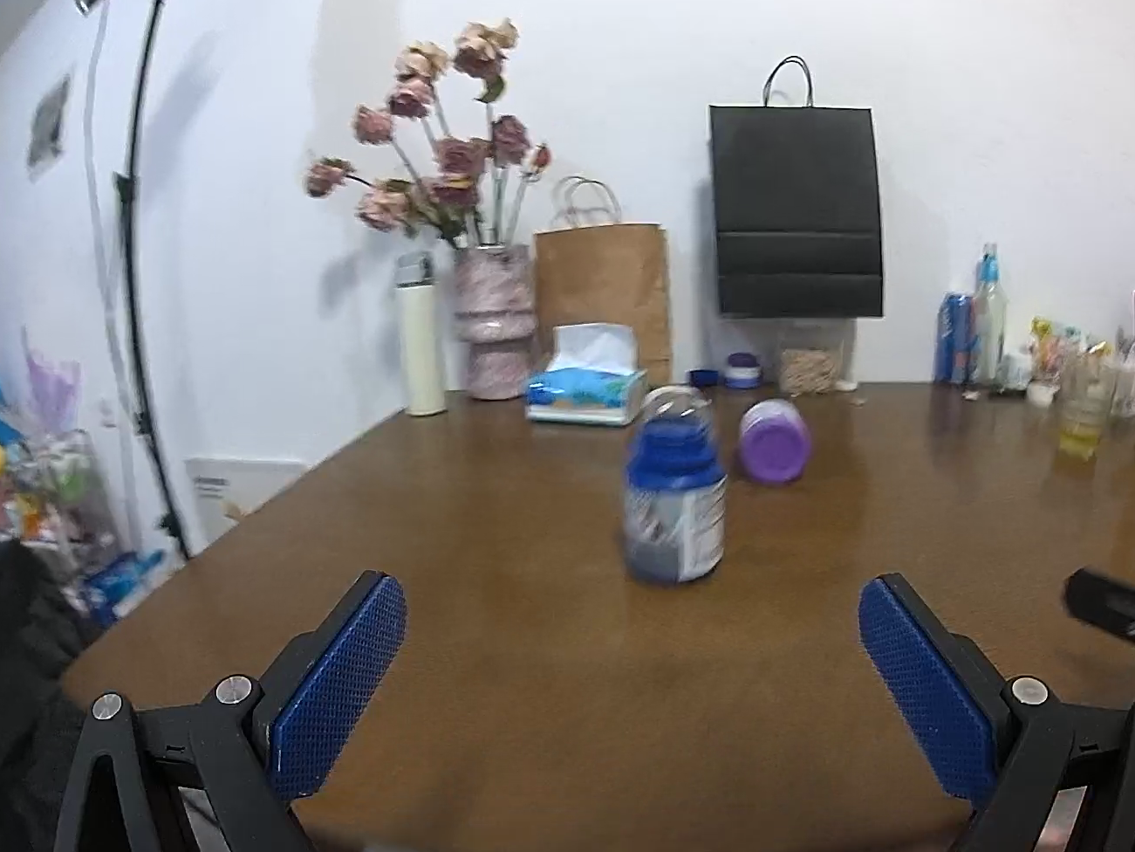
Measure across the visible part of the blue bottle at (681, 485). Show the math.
True size ≈ 6.2 cm
Opposite edges: (624, 484), (726, 487)
Size in the image = √((726 - 624)² + (487 - 484)²) = 102 px
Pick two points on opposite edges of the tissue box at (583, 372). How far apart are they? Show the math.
True size ≈ 14.4 cm
Opposite edges: (539, 369), (645, 377)
Size in the image = √((645 - 539)² + (377 - 369)²) = 106 px
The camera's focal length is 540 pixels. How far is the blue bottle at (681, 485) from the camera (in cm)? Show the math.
Depth = focal length · true size / size in the image = 540 · 6.2 / 102 = 32.8 cm
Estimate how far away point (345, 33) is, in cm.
74.2
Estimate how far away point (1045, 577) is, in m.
0.28
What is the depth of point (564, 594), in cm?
32.4
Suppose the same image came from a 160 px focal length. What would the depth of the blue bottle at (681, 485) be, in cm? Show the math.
Depth = focal length · true size / size in the image = 160 · 6.2 / 102 = 9.7 cm
